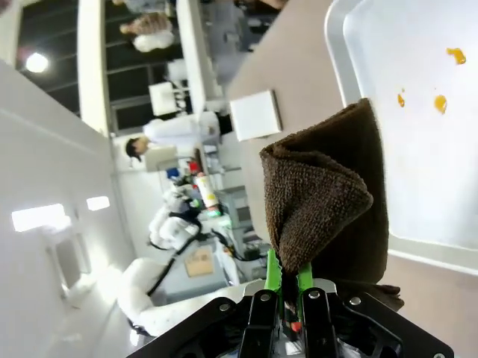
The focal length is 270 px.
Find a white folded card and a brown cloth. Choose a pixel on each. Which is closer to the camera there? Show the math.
White folded card: pixel (256, 115), depth ≈ 63.5 cm
Brown cloth: pixel (320, 195), depth ≈ 11.4 cm
Compare the depths: 11.4 < 63.5
Closer to the camera: brown cloth
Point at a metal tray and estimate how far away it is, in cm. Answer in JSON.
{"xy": [418, 172], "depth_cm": 27.4}
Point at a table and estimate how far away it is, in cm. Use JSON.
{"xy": [290, 66], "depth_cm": 52.1}
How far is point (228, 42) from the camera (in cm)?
212.2
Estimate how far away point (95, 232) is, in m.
3.724
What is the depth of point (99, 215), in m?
4.102
